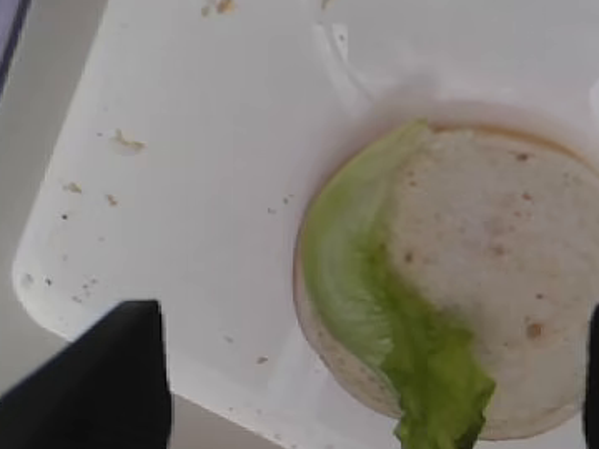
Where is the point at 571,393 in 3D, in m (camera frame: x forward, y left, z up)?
(0.221, -0.074, -0.046)

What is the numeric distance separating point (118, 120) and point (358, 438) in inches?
4.72

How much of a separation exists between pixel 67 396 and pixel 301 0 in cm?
13.0

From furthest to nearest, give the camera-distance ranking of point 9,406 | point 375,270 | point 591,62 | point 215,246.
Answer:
1. point 215,246
2. point 375,270
3. point 591,62
4. point 9,406

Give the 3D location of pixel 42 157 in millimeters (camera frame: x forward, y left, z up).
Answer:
(232, 70, 19)

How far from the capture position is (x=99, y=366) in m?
0.100

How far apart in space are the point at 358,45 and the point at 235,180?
0.052m

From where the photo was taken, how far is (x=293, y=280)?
22.3 cm

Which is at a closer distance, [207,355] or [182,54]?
[182,54]

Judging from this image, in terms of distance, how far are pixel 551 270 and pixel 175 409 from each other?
0.125m

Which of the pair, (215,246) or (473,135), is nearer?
(473,135)

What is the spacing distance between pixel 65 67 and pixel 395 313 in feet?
0.347

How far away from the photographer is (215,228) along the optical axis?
234 mm

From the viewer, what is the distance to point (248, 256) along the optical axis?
0.236 meters

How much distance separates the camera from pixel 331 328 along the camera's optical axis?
0.218m

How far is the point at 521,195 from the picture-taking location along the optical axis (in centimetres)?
19.7

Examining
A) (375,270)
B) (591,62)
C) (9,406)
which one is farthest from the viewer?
(375,270)

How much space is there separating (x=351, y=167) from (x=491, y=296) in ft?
0.165

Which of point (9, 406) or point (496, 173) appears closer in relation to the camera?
point (9, 406)

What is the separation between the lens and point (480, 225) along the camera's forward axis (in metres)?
0.203

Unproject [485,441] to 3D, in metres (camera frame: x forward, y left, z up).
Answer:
(0.247, -0.056, -0.065)

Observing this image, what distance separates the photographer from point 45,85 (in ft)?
0.698

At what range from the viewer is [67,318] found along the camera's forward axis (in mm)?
260
